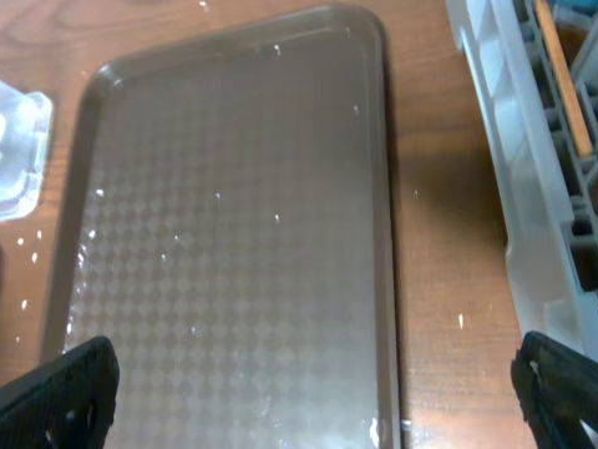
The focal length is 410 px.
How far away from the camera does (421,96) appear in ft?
0.979

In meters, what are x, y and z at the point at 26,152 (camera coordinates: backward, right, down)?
(-0.425, -0.284, -0.075)

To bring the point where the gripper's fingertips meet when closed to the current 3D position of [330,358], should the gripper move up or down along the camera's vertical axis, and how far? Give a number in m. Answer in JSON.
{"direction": "down", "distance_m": 0.056}

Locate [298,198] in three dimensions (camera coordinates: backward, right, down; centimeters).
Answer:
(-31.1, 0.0, -2.0)

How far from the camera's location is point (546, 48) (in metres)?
0.256

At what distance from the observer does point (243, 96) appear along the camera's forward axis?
13.96 inches

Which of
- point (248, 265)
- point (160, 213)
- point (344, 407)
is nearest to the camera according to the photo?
point (344, 407)

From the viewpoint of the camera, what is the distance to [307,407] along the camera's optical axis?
270 mm

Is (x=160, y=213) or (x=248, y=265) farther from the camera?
(x=160, y=213)

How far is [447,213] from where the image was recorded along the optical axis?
271 mm

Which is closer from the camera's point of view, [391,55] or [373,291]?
[373,291]

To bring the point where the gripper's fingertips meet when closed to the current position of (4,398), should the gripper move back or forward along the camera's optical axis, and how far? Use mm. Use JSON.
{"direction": "back", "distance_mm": 31}

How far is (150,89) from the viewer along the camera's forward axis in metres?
0.396

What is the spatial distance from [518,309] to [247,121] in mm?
249

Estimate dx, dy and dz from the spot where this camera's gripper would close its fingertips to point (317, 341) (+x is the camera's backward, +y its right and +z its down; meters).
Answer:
(-0.184, 0.010, 0.046)

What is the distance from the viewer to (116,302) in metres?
0.346

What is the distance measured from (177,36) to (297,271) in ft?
0.900

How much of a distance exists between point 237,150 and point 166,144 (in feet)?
0.248

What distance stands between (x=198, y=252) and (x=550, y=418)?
0.932 ft

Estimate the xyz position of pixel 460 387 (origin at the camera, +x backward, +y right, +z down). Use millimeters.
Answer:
(-243, 98, 99)

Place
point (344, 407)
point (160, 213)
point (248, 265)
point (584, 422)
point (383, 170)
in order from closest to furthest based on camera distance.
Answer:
point (584, 422) → point (344, 407) → point (383, 170) → point (248, 265) → point (160, 213)

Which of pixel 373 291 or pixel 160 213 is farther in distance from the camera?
pixel 160 213

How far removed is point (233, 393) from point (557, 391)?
0.251m

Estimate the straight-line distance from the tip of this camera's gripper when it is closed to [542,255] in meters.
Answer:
0.137

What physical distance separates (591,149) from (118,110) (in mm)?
397

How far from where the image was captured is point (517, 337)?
23.9 centimetres

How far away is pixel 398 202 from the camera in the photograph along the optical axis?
0.285 metres
